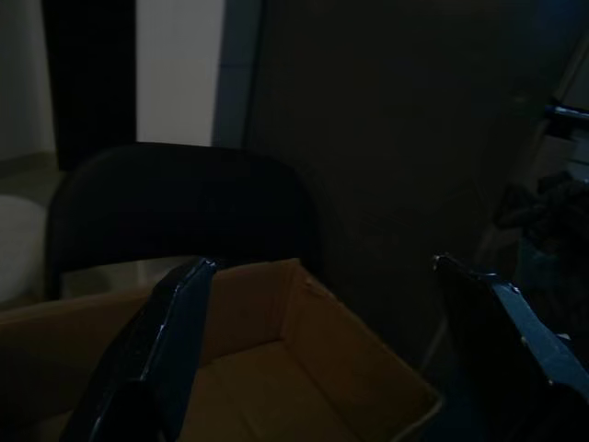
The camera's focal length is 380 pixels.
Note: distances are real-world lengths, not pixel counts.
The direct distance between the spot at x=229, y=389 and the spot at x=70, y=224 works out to 13.0 in.
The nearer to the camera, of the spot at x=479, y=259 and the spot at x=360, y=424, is the spot at x=360, y=424.
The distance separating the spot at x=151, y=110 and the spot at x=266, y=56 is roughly 8.7 in.
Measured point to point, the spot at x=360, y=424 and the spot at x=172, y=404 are 21.2 in apart.
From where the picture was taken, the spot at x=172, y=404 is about 2.9 in away.
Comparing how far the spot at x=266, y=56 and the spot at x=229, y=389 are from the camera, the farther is the spot at x=266, y=56.
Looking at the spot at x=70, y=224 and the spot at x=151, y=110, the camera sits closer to the spot at x=70, y=224.
